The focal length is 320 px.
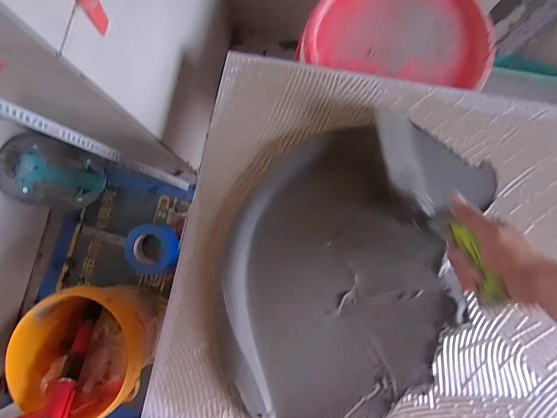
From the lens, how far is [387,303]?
489 millimetres

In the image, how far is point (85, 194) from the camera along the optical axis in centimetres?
82.7

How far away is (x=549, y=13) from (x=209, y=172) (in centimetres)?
79.0

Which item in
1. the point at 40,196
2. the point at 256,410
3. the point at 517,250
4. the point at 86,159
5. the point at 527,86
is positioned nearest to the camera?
the point at 517,250

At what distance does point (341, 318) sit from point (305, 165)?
235mm

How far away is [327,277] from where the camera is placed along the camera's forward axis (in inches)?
19.67

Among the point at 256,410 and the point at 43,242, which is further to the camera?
the point at 43,242

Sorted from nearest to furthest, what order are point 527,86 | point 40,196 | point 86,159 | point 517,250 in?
point 517,250, point 40,196, point 86,159, point 527,86

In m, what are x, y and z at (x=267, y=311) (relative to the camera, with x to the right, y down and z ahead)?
(-0.017, 0.149, 0.483)

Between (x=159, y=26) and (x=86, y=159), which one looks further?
(x=86, y=159)

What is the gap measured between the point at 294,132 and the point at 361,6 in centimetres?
27.2

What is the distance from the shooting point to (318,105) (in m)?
0.53

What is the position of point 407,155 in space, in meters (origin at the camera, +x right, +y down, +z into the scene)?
(0.190, -0.081, 0.490)

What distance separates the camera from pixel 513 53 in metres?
0.84

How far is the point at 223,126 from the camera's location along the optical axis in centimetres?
53.0

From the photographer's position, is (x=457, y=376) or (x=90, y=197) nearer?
(x=457, y=376)

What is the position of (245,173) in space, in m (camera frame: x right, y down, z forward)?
(-0.055, -0.058, 0.518)

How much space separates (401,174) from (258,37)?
0.66m

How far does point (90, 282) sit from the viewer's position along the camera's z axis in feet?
2.79

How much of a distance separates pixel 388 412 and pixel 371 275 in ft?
0.60

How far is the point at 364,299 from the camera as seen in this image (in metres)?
0.49

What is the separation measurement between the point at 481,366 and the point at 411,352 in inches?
4.18

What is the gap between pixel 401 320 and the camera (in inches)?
19.01
